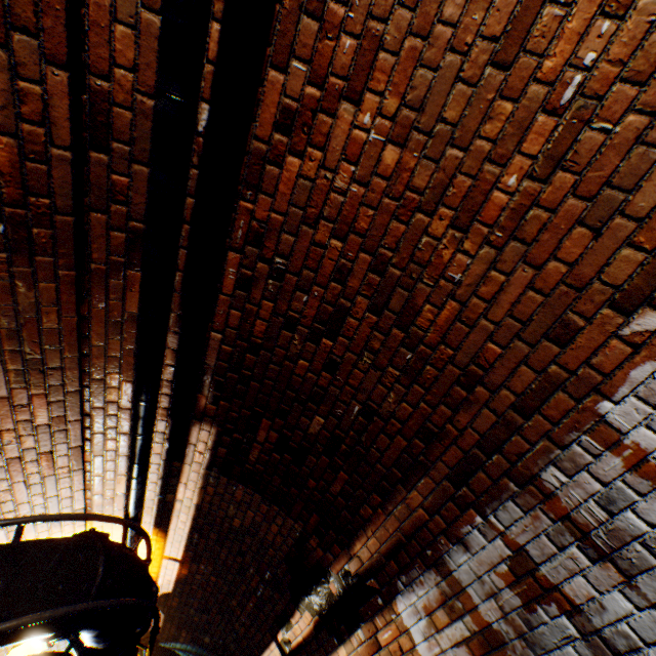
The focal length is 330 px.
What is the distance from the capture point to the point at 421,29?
1.40 m

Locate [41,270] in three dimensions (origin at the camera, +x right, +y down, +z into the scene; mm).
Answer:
(-1529, -309, 1750)

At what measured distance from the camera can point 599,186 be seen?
4.28ft

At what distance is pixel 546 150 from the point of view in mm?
1371

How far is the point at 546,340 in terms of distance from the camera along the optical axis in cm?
151

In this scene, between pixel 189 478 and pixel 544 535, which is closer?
pixel 544 535

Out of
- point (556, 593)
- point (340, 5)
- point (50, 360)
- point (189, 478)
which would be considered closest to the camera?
point (340, 5)

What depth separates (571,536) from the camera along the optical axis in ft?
4.94

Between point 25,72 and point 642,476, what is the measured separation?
9.66 feet

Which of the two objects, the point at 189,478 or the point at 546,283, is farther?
the point at 189,478

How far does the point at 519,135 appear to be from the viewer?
4.61 feet

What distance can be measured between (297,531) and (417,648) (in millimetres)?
1238

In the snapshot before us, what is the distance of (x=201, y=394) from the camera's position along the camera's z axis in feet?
8.64

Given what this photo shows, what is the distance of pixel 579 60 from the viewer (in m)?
1.25

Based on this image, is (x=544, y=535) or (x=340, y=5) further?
(x=544, y=535)

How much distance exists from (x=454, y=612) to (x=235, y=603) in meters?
3.39

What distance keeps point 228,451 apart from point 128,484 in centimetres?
77

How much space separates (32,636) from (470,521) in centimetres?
243

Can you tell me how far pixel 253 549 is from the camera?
352 centimetres

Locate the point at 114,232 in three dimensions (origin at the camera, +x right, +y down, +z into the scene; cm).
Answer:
(-122, -55, 187)

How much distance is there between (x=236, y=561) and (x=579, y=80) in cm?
484

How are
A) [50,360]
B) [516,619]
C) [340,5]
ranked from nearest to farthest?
1. [340,5]
2. [516,619]
3. [50,360]

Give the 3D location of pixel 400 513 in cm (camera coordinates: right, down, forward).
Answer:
(50, 127, 225)
